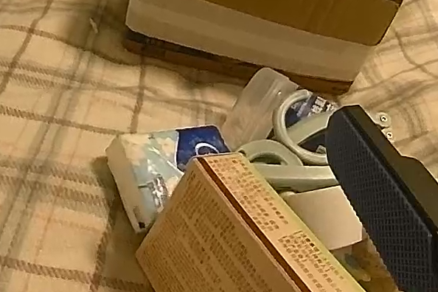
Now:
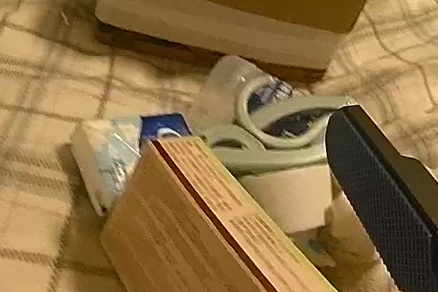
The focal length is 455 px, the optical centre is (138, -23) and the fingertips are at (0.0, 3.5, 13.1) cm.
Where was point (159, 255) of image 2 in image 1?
[201, 272]
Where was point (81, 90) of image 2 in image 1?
[114, 101]
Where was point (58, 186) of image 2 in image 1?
[94, 202]
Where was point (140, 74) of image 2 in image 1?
[171, 84]
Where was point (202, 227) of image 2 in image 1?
[250, 246]
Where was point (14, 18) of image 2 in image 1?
[42, 24]
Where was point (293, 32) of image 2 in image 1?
[323, 44]
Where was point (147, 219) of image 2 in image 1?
[190, 236]
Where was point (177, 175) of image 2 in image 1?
[224, 194]
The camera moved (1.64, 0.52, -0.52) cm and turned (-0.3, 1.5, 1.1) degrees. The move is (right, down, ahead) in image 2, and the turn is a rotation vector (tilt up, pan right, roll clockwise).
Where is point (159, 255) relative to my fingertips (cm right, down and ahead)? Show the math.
In image 1: (201, 272)
Lens distortion: too large to triangulate
Depth ≈ 16.7 cm
Right of the camera ≈ 0.9 cm
Down from the camera ≈ 11.8 cm
From the fingertips = (right, down, depth) - fingertips = (0.9, 11.8, 16.7) - (0.0, 3.5, 13.1) = (0.9, 8.3, 3.6) cm
If I closed now, would that point be between the fingertips? no
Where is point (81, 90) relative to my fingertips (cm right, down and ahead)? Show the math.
In image 1: (114, 101)
Lens distortion: too large to triangulate
Depth ≈ 30.3 cm
Right of the camera ≈ -3.9 cm
Down from the camera ≈ 7.7 cm
From the fingertips = (right, down, depth) - fingertips = (-3.9, 7.7, 30.3) - (0.0, 3.5, 13.1) = (-3.9, 4.2, 17.2) cm
If I closed now, would that point be between the fingertips? no
